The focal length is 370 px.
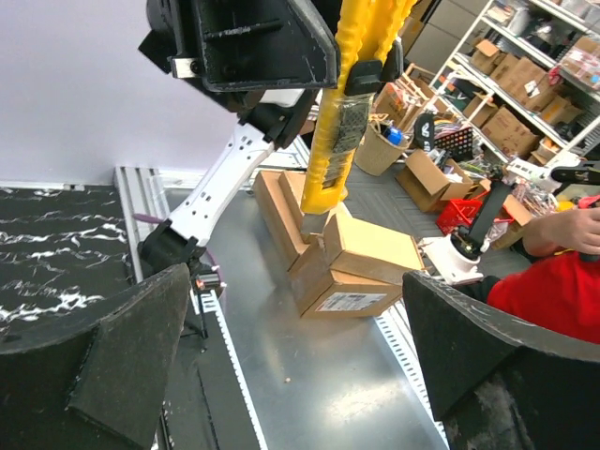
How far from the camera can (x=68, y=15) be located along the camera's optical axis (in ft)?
1.797

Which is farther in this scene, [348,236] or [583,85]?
[583,85]

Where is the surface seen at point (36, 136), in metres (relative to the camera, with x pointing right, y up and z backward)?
(-0.482, 0.167, -0.657)

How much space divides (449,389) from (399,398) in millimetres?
678

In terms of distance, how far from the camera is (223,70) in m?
0.169

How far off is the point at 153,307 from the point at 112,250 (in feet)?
2.008

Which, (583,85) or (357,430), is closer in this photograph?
(357,430)

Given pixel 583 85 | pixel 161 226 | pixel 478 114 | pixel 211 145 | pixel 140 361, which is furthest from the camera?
pixel 478 114

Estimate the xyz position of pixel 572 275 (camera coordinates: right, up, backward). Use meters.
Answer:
(0.649, -0.112, -0.865)

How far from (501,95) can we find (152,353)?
13.842 ft

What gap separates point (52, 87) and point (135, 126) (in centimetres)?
15.3

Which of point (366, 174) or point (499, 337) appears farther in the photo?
point (366, 174)

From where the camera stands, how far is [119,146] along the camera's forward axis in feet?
2.465

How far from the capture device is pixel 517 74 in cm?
352.6

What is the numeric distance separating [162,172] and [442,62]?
14.001ft

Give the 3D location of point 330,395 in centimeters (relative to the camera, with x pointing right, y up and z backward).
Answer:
(5.1, -29.3, -64.0)

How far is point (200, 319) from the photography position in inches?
24.59

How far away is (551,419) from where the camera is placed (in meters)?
0.065

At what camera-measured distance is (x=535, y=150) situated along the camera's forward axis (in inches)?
136.59

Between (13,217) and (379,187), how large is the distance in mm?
2793

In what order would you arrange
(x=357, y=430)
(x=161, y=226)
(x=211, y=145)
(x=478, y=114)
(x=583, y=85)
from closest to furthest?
1. (x=161, y=226)
2. (x=357, y=430)
3. (x=211, y=145)
4. (x=583, y=85)
5. (x=478, y=114)

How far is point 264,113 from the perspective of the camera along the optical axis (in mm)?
546

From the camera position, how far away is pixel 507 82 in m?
3.611
